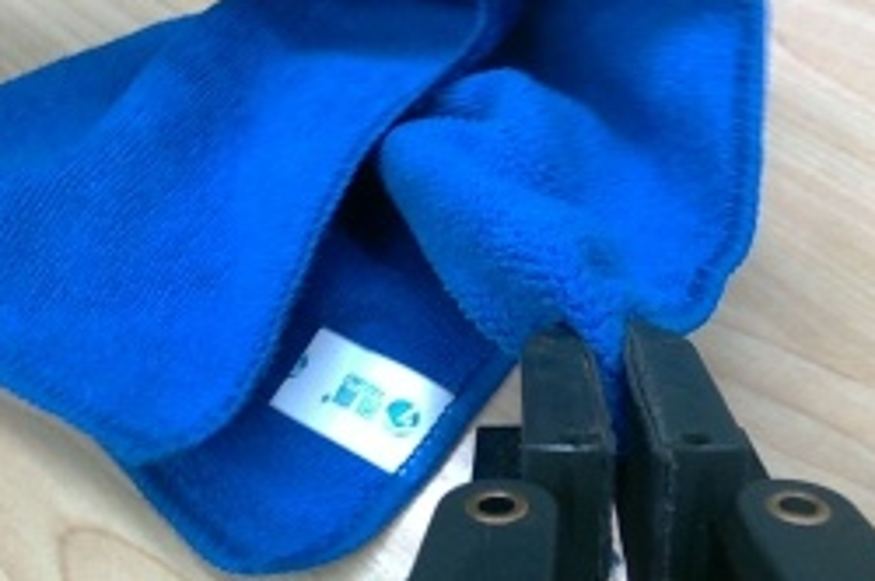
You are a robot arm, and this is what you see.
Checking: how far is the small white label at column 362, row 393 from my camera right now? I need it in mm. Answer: About 166 mm from the camera.
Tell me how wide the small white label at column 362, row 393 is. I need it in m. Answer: Close to 0.021 m.
